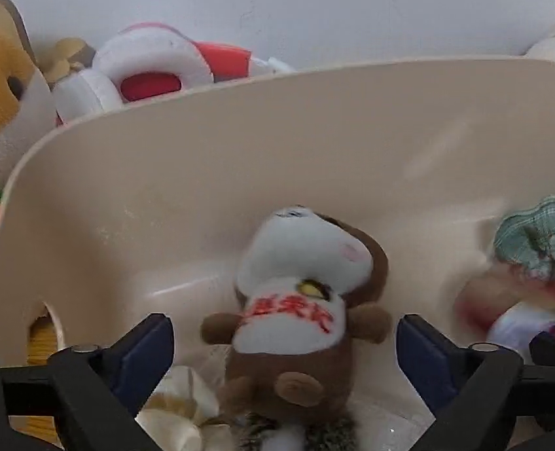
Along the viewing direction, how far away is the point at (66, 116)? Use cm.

It's about 27.1 cm away.

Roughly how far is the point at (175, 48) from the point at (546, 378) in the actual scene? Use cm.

That's roughly 31.5 cm.

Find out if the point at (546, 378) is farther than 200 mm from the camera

no

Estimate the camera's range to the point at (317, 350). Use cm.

Maybe 17.5 cm.

